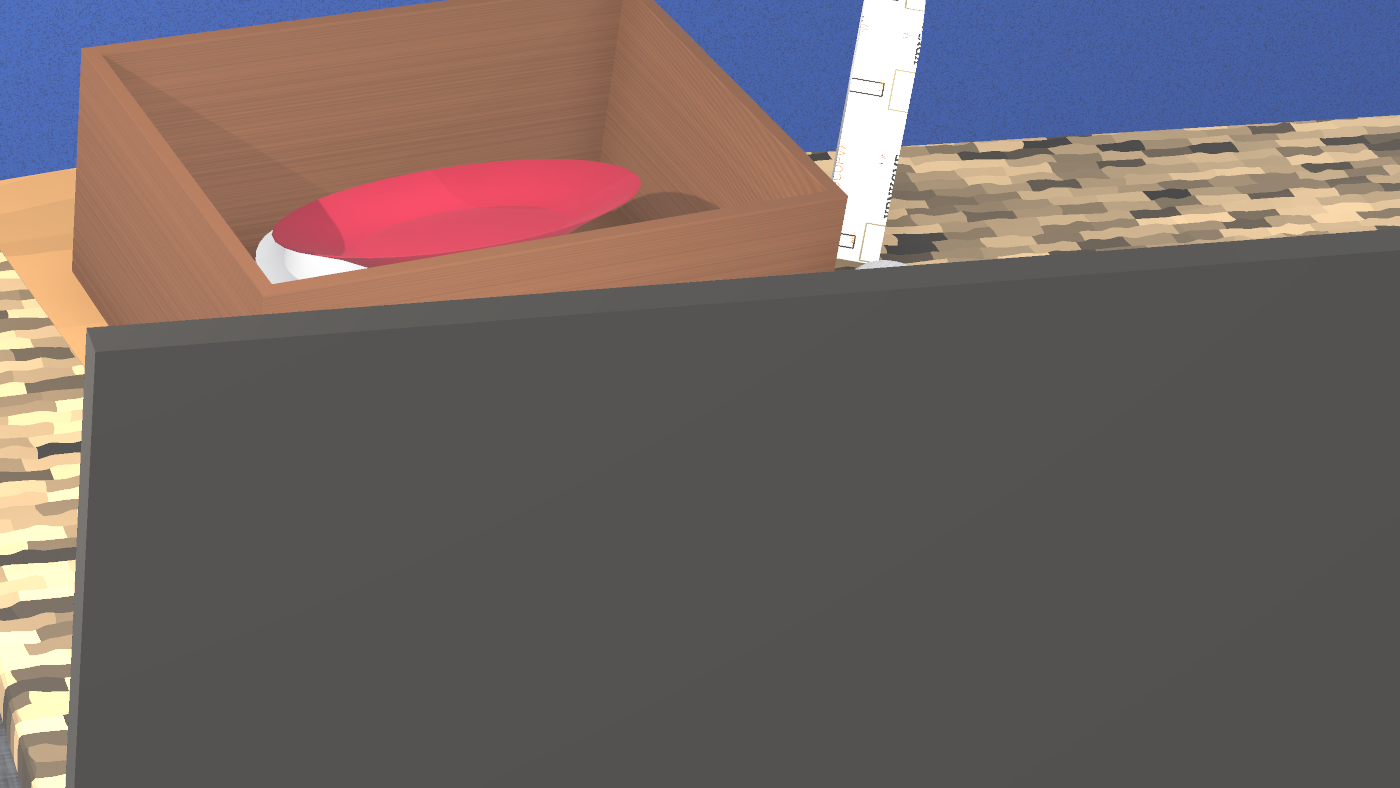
Query: The plate at pixel (456, 210) is how far from the camera? Tell me briefly.
Result: Roughly 7.8 ft.
Query: Is point (500, 327) nearer to the point the photo was taken from than the box at pixel (875, 120)?
Result: Yes
Query: Estimate how far from the lens point (289, 163) is. Tell me briefly.
Result: Roughly 7.8 ft from the viewpoint.
Query: Quick check: how far is the plate at pixel (456, 210) from the box at pixel (875, 120)? Tell me briefly.
Result: Best guess: 1.0 ft.
Query: Point (478, 74) is how far from the camera? Tell me briefly.
Result: 7.9 ft or so.
Query: Find the distance between point (695, 174) and the camera. Tell me briefly.
Result: Approximately 7.8 ft.
Query: Work out how far point (806, 188) is from the camera's viewpoint. Tell me briefly.
Result: It's 7.4 ft away.
